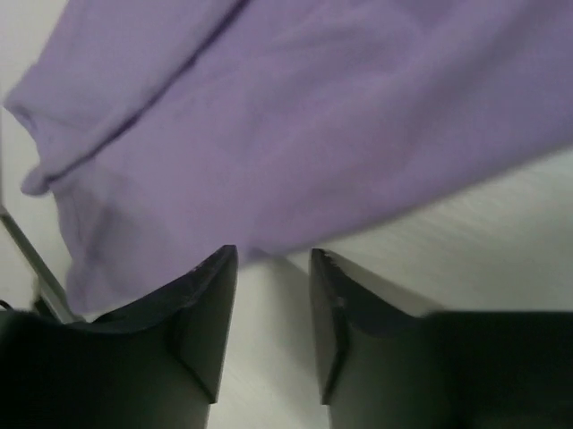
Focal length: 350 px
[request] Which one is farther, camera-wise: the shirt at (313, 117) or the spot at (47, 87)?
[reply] The spot at (47, 87) is the more distant one.
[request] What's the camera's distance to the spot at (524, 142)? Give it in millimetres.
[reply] I'd say 99 mm.
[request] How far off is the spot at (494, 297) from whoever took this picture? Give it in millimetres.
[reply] Roughly 108 mm.
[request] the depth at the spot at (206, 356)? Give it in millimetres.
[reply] Its depth is about 97 mm.
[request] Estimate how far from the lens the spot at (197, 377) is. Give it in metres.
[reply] The spot at (197, 377) sits about 0.088 m away.
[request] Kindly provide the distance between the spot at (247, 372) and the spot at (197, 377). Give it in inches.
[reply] Straight line: 4.4 in.
